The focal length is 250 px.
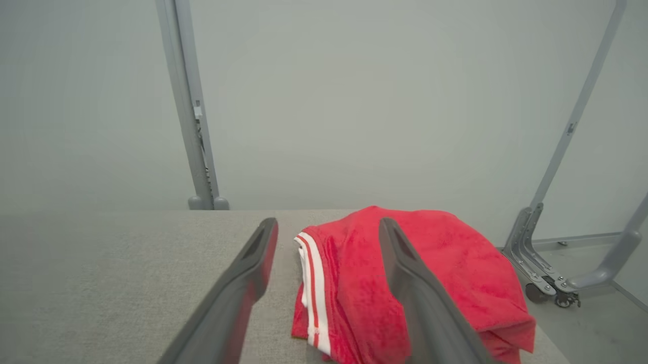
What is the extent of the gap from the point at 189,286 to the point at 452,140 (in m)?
0.707

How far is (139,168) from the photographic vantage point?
2.232ft

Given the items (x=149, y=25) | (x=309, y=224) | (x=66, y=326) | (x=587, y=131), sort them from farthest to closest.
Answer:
1. (x=587, y=131)
2. (x=149, y=25)
3. (x=309, y=224)
4. (x=66, y=326)

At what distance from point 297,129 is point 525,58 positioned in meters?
0.591

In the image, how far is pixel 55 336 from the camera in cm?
19.6

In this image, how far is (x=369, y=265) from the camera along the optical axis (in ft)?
0.686

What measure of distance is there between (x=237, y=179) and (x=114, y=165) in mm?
329

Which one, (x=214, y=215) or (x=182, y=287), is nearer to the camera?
(x=182, y=287)

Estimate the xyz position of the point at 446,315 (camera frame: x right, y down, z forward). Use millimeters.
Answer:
(33, 30, 65)

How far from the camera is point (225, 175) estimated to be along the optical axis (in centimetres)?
70.4

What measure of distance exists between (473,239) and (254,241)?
0.249 meters

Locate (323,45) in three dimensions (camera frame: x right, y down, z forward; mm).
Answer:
(3, -359, 569)

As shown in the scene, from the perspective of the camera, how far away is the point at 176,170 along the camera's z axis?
0.694 m

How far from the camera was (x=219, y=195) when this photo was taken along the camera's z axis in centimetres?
72.9

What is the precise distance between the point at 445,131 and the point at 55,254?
0.805 meters

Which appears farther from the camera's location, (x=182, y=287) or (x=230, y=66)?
(x=230, y=66)

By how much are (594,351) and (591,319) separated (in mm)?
124

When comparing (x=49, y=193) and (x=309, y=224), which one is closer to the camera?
(x=309, y=224)

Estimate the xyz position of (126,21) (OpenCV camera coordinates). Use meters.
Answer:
(-0.432, -0.397, 0.527)

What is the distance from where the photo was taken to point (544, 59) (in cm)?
59.1

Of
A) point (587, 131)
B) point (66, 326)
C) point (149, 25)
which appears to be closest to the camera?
point (66, 326)

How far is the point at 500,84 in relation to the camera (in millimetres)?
619

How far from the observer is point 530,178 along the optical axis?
75.4 cm
